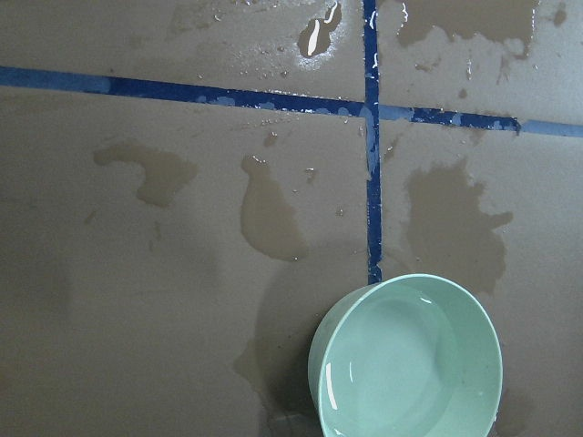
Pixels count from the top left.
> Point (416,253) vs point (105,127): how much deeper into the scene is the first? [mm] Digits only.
62
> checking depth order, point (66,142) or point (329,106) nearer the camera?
point (66,142)
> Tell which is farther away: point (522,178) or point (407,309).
point (522,178)
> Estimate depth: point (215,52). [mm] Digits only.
245
